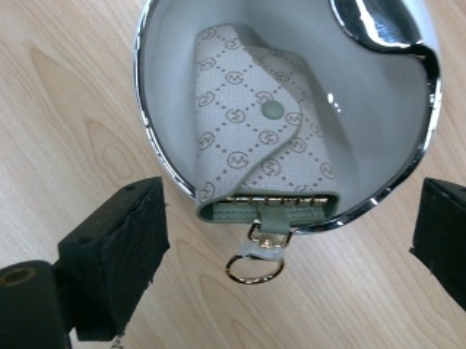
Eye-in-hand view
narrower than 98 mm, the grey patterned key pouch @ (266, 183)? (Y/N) Y
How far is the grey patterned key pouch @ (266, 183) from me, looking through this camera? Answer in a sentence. Seen from the camera, the grey patterned key pouch @ (266, 183) lies at a depth of 0.130 m.
